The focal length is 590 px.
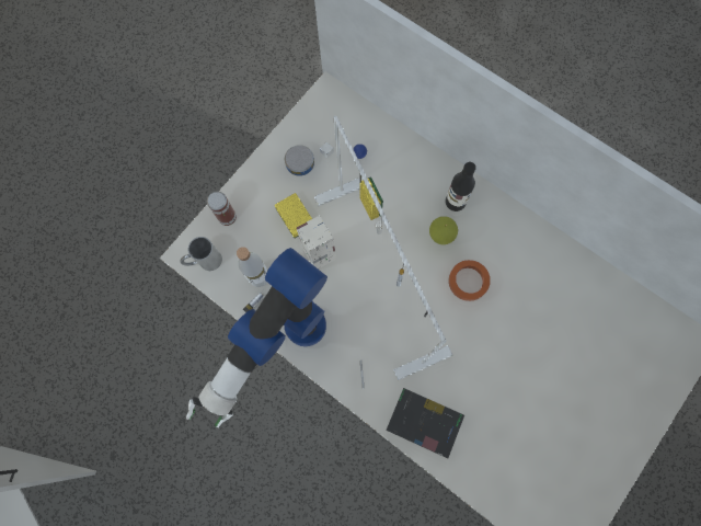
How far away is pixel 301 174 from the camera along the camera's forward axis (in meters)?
1.70

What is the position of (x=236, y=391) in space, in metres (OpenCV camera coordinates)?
(-0.251, 0.282, 1.290)

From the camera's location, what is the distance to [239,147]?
2616mm

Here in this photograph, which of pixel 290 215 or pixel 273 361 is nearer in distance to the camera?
pixel 290 215

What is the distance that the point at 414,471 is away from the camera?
2.24 m

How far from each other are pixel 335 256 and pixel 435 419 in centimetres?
50.2

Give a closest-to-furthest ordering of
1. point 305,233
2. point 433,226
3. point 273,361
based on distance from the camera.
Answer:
1. point 305,233
2. point 433,226
3. point 273,361

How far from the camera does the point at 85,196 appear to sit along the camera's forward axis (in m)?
2.57

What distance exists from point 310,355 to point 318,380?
0.07 meters

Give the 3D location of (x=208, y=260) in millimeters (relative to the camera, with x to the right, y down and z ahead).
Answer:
(-375, -7, 1554)

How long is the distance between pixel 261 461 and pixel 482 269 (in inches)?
47.98

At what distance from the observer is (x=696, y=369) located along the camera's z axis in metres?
1.54

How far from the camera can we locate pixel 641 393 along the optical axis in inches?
60.15

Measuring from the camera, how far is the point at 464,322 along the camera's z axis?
1.59 meters

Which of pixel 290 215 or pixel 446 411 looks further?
pixel 290 215

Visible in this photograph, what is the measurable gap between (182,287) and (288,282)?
1435 millimetres

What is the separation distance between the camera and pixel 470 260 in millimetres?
1608

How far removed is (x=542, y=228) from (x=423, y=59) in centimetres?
58.7

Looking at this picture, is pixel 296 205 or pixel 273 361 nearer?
pixel 296 205

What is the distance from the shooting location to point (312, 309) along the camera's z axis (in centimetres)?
137.0

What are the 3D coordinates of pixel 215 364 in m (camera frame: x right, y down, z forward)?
(-0.543, 0.407, 2.362)

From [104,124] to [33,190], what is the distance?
0.42 metres

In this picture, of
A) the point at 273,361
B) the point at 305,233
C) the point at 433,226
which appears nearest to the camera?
the point at 305,233
